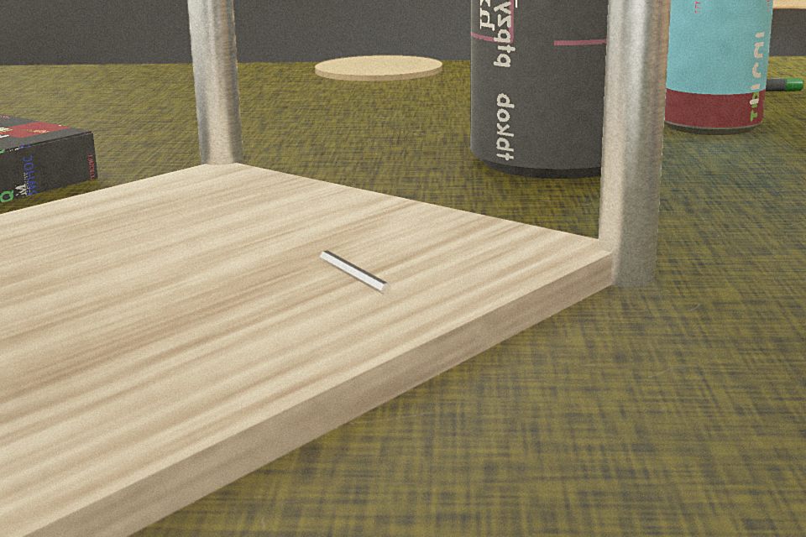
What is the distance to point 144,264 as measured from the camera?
1.175ft

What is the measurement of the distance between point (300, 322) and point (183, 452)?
0.252 ft

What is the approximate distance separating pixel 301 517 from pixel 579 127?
0.293 m

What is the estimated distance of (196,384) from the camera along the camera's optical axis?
0.886ft

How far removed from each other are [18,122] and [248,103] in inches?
7.28

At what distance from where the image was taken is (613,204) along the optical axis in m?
0.356

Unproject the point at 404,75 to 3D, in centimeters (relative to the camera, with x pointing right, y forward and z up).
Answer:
(0.1, 76.2, 13.3)

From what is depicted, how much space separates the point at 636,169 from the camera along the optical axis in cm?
34.9

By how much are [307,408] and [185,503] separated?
3.8 cm

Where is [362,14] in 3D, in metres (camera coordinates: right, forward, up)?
(-0.116, 3.145, 0.725)

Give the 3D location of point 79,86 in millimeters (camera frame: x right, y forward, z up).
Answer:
(-223, 760, 125)

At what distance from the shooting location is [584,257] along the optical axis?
357mm

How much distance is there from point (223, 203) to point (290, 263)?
3.17 inches

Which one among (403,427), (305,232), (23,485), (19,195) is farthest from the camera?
(19,195)

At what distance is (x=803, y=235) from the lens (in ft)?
1.350

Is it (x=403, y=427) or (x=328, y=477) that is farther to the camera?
(x=403, y=427)

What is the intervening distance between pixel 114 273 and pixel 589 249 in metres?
0.155

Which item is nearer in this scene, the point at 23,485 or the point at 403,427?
the point at 23,485

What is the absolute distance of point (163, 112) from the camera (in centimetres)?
66.7

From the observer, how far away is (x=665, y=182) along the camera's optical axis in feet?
1.600

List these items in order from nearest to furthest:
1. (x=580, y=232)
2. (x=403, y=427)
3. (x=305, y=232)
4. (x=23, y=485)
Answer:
(x=23, y=485) < (x=403, y=427) < (x=305, y=232) < (x=580, y=232)

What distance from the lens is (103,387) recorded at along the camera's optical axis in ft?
0.885

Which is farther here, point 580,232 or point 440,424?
point 580,232
